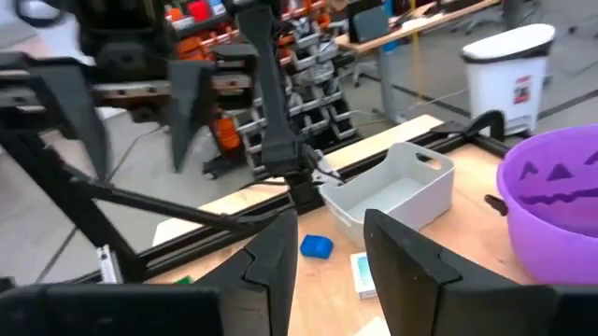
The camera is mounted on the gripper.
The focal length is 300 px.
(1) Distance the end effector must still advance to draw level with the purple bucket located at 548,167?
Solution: 26.8 cm.
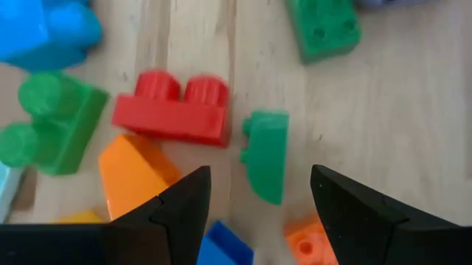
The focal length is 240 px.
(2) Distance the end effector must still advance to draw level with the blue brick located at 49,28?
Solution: 6.2 cm.
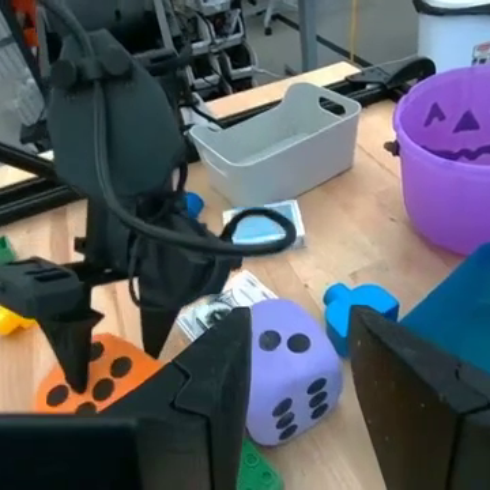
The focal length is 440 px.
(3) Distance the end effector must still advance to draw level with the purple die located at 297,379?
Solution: 15.1 cm.
